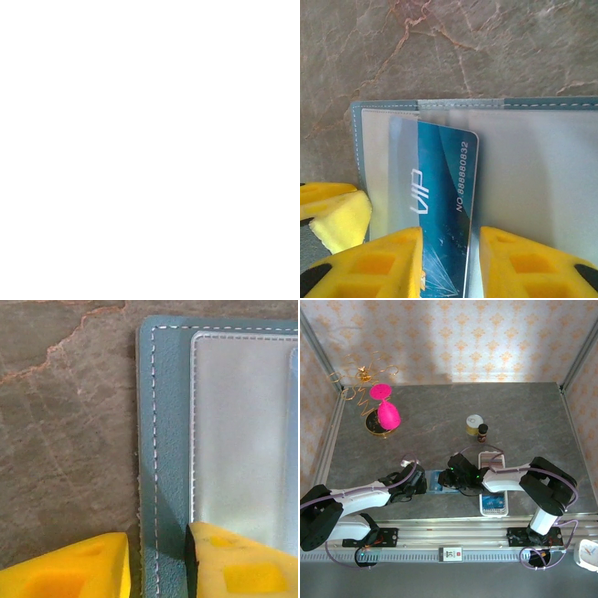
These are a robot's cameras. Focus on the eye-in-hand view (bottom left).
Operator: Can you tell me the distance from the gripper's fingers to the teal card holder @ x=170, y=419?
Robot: 3 centimeters from the fingertips.
